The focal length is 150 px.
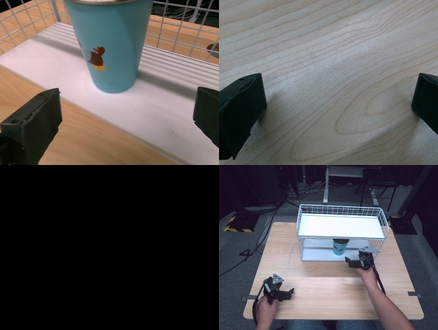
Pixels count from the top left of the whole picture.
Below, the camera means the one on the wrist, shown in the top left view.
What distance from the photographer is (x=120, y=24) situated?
0.124 m

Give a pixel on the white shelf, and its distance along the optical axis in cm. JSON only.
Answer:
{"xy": [161, 106], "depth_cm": 18.8}

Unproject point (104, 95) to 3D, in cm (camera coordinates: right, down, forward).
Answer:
(-0.7, 1.8, 20.8)

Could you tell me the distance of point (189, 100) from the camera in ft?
0.625

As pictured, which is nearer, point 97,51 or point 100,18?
point 100,18

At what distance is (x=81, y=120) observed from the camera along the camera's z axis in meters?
0.189

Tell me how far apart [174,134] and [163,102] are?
0.142 ft

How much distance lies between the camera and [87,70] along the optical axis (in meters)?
0.244

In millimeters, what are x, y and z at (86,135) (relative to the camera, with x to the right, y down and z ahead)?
(-27, 62, 175)

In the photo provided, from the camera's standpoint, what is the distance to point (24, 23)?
38.7cm

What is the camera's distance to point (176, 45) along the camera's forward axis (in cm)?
28.6

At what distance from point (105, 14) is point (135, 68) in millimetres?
87

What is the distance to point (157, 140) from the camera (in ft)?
0.522

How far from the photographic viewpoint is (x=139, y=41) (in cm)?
15.3

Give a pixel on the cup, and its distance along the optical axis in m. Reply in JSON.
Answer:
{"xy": [109, 45], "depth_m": 0.140}

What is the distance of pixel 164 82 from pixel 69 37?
0.217 metres

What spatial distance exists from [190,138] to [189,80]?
0.092m

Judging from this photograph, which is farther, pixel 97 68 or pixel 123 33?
pixel 97 68

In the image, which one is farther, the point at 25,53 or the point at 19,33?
the point at 19,33
